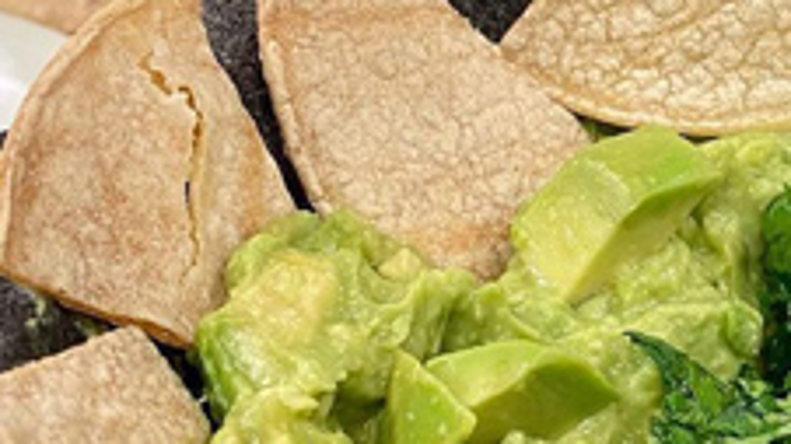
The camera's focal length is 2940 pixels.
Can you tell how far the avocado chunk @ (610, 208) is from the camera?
Around 0.473 m
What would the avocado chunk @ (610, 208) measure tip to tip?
Around 0.032 m
